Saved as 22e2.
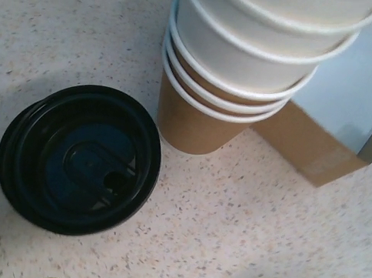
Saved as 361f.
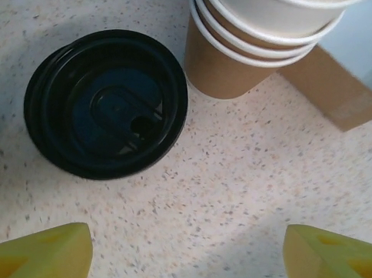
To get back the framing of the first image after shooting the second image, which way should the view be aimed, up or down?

up

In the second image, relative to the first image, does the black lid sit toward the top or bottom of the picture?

top

